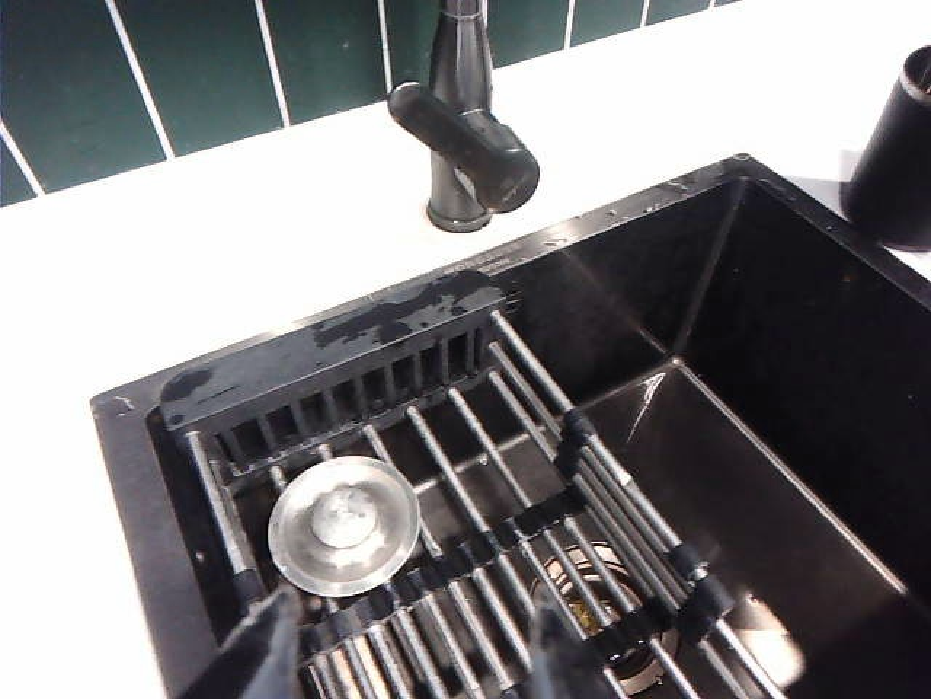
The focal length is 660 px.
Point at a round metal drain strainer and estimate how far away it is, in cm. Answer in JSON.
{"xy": [344, 524], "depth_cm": 37.4}
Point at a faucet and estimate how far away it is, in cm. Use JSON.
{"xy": [486, 174], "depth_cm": 36.8}
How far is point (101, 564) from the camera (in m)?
0.310
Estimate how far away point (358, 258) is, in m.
0.448
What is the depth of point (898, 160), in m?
0.435
